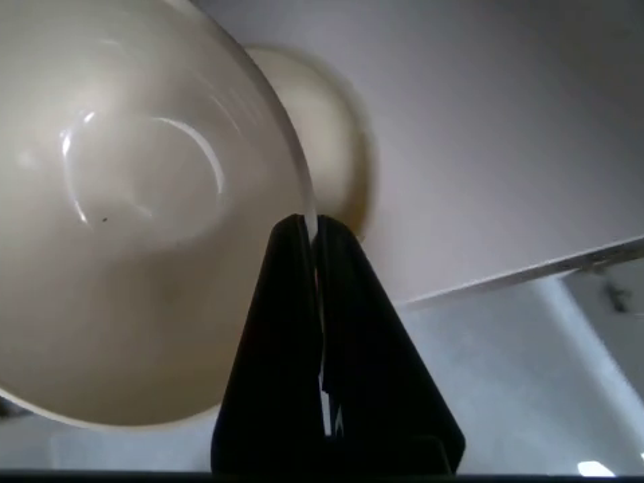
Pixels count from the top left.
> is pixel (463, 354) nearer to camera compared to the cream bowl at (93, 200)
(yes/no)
no
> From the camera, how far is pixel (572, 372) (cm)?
53.9 centimeters
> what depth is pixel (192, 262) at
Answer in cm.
18.4 centimeters
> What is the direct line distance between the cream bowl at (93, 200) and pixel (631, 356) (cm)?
39.7 centimeters
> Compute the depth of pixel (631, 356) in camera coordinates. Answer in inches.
14.3 inches
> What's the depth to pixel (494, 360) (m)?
0.562 meters
